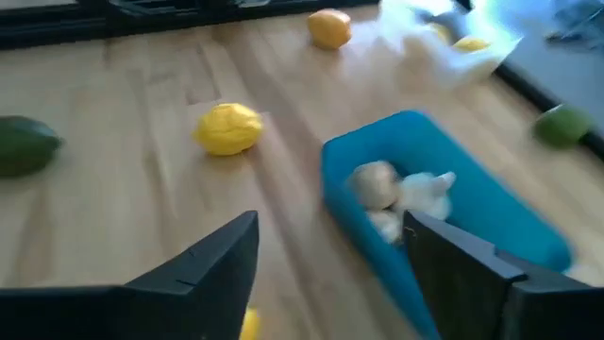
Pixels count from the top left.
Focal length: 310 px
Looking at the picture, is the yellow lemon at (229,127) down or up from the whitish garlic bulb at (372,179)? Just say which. up
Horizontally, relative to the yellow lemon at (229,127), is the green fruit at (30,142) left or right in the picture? left
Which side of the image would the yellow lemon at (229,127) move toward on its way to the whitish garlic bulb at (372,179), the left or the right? right
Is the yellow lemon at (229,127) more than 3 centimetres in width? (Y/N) Y
